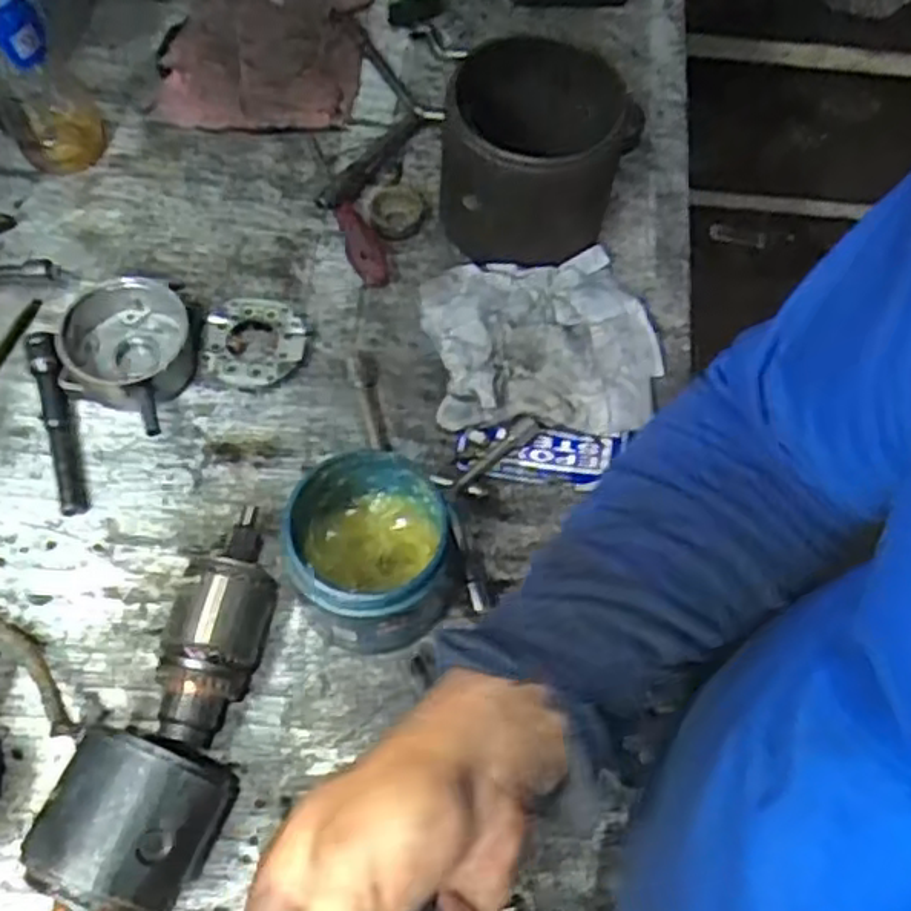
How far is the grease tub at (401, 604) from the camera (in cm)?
52.0
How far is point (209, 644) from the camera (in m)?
0.51
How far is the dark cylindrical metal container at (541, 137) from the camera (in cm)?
64.4
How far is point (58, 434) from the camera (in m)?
0.58
